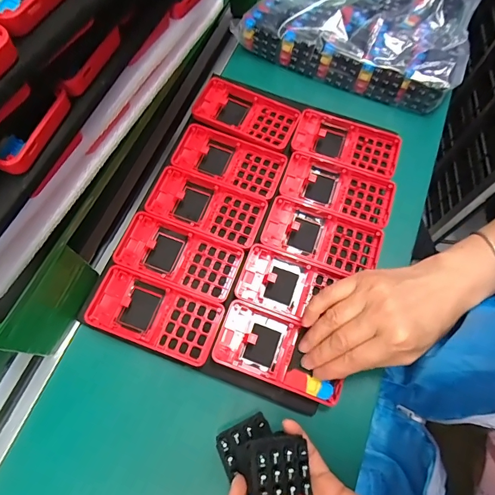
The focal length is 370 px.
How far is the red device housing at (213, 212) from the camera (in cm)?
39.8
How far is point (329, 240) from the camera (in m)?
0.384
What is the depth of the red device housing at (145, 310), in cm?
35.7
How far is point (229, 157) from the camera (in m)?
0.412
